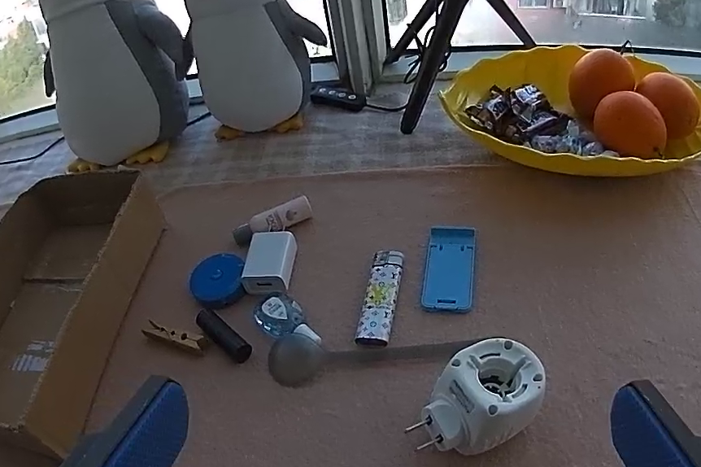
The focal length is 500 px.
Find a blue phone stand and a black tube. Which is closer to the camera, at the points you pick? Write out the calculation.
Blue phone stand: at (450, 268), depth ~ 38.3 cm
Black tube: at (224, 335), depth ~ 34.3 cm
Depths: 34.3 < 38.3
Closer to the camera: black tube
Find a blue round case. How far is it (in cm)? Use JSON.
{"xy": [217, 281], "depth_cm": 38.2}
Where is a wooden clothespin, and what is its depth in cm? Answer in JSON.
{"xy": [174, 338], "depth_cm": 34.8}
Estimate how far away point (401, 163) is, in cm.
48.9
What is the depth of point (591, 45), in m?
0.591
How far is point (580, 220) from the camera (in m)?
0.411
